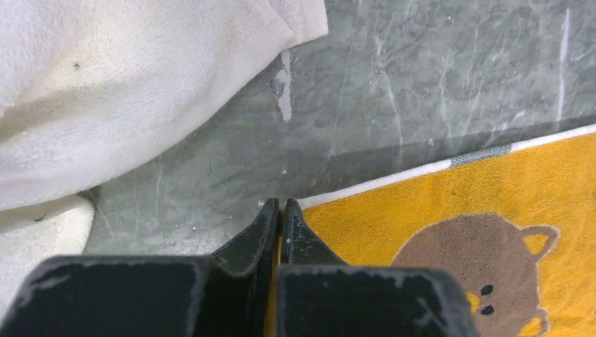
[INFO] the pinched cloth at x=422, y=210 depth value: 19.9 centimetres
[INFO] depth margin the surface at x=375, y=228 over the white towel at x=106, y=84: 6.8 centimetres
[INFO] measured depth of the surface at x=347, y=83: 17.0 centimetres
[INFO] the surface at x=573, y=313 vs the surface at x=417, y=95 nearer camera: The surface at x=417, y=95
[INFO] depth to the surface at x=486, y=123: 19.7 centimetres
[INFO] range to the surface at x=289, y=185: 17.8 centimetres
